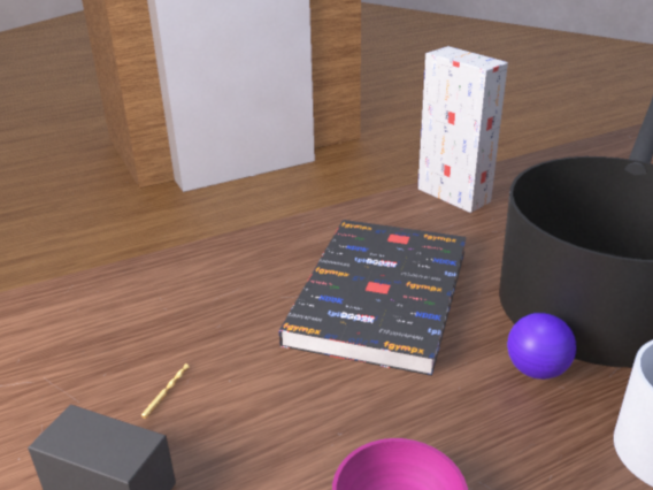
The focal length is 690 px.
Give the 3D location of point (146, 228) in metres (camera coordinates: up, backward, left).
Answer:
(0.049, -2.031, 0.527)

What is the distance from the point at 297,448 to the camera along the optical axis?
21.49 inches

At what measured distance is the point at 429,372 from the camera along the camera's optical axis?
613 millimetres

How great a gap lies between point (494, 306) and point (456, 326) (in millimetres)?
52

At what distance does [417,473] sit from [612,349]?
8.73 inches

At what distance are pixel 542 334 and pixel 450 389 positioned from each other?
91 mm

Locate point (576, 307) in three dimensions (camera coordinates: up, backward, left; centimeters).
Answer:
(-5.4, -59.9, -21.7)

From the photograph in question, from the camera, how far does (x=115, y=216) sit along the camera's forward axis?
82.38 inches

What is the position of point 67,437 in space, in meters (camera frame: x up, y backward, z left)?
(-0.136, -0.491, 0.183)

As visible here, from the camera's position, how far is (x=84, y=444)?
0.485 metres

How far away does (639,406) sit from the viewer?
19.54 inches

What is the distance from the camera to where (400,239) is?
767 millimetres

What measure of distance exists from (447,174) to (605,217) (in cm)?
19.7

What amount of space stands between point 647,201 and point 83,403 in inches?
23.02

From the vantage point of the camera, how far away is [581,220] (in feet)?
2.478

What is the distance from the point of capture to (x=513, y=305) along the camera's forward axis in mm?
664

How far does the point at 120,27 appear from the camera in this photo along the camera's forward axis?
1.980m
